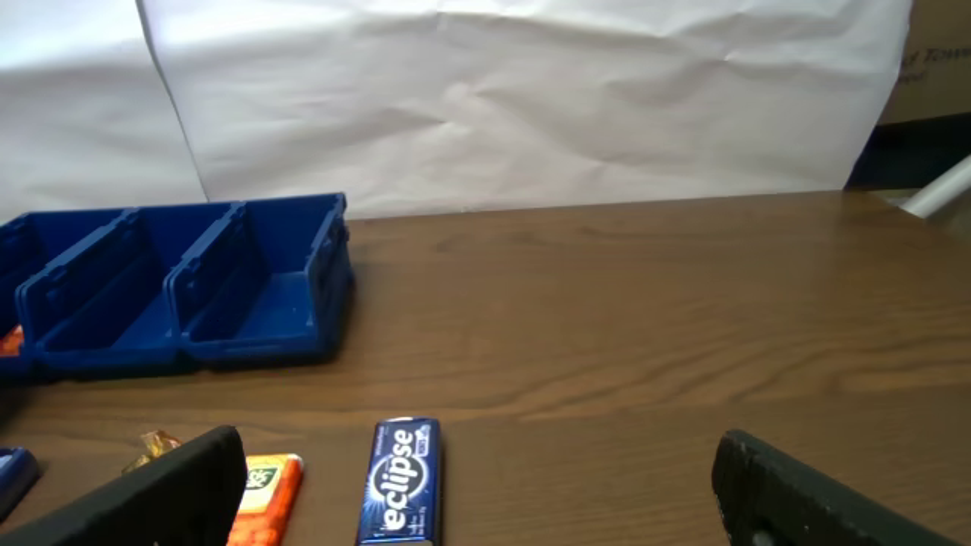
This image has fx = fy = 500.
Input: If the gripper moved sideways into the blue pack, which side of the gripper, right or left, would lead into the contact, as the camera sees it?
Output: Left.
Input: To push the tray at <181, 288> aside, should the gripper travel along the left or right part of the frame?
Output: Left.
